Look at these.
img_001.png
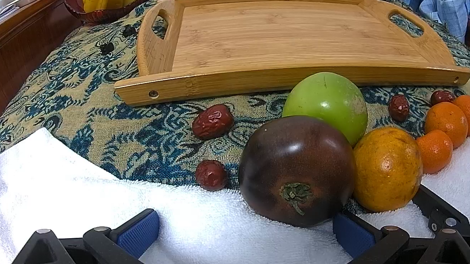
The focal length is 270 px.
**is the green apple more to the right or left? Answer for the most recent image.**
Right

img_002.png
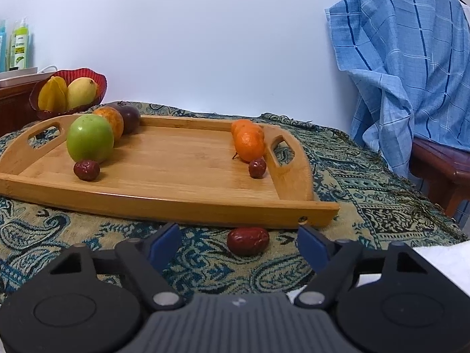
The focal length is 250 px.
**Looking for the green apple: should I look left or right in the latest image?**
Left

